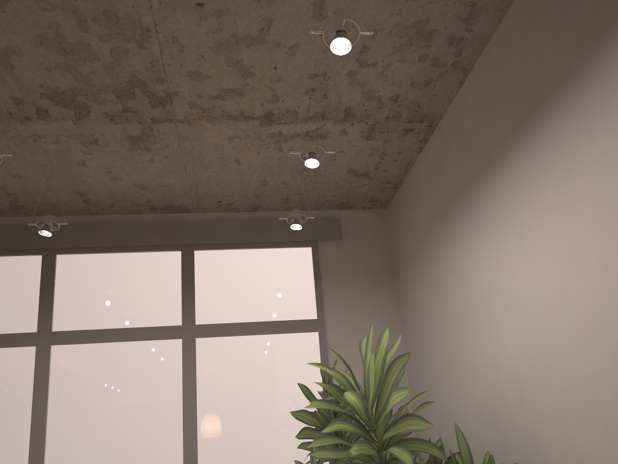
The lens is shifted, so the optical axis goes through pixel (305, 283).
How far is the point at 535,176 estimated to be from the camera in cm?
223

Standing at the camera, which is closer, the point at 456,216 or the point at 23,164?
the point at 456,216

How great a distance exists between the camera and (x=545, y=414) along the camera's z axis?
222 centimetres

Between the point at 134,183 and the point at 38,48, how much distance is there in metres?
1.33

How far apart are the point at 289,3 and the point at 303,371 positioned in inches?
98.8

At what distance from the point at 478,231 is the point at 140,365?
98.6 inches

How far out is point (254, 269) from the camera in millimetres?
4148

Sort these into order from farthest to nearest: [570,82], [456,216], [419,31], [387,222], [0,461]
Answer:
[387,222] → [0,461] → [456,216] → [419,31] → [570,82]

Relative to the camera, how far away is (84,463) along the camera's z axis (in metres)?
3.62

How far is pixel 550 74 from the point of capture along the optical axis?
6.88 feet

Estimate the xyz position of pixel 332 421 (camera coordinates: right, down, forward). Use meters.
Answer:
(0.12, 0.57, 2.22)

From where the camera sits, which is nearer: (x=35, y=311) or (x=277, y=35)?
(x=277, y=35)

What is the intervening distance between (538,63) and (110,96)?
6.73 ft

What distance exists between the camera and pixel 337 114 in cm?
307

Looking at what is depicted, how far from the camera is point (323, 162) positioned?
359 centimetres

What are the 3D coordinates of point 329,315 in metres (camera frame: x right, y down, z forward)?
(0.19, 0.24, 4.12)

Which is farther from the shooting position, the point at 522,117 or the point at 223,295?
the point at 223,295

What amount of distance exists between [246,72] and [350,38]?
543mm

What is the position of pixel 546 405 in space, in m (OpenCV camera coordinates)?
(1.00, 0.51, 2.22)

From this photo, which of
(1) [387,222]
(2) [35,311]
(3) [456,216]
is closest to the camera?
(3) [456,216]

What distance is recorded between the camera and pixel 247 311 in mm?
4045

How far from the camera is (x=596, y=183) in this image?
1.86 m

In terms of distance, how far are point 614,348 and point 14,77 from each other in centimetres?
285
